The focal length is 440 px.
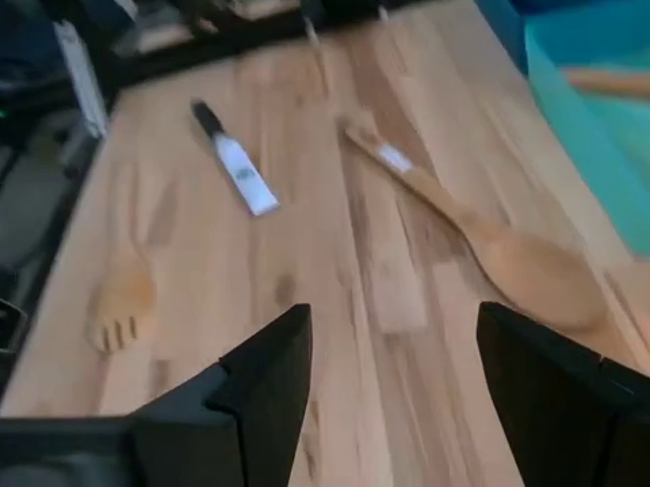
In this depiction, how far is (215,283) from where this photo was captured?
39.9 cm

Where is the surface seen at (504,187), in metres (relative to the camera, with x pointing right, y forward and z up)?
(0.159, 0.376, 0.050)

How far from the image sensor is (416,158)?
42.8 centimetres

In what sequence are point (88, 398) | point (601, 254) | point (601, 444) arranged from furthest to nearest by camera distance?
1. point (88, 398)
2. point (601, 254)
3. point (601, 444)

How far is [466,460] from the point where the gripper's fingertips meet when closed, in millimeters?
197

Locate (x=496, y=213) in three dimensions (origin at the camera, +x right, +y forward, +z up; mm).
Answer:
(146, 361, 26)

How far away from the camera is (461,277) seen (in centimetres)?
33.3

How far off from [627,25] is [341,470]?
47.7cm

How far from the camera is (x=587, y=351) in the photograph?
0.075 metres

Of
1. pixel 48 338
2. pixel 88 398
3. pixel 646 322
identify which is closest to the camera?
pixel 646 322

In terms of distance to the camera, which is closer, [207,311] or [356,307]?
[356,307]

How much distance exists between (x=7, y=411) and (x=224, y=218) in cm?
23.7

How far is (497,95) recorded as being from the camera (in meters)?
0.455

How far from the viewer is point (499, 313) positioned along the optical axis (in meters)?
0.095

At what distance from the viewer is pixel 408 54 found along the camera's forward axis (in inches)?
21.62

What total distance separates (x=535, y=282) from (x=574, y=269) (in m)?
0.031

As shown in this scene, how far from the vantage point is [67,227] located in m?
0.510

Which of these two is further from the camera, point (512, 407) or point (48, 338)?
point (48, 338)

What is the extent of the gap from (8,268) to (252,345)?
1.532 feet

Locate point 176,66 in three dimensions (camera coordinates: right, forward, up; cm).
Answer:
(-22.2, 67.8, 26.6)

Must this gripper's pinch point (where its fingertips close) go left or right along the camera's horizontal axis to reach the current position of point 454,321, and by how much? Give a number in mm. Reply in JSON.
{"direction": "right", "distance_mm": 75}

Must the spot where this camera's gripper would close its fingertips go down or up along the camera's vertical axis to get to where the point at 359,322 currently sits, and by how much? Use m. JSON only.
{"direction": "down", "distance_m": 0.042}

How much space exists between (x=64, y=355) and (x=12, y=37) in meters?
2.107

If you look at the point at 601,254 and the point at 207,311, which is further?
the point at 207,311

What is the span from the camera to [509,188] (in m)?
0.373

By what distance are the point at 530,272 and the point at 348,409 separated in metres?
0.164

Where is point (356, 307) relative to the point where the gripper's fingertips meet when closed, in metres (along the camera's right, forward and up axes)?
(0.006, 0.235, -0.031)
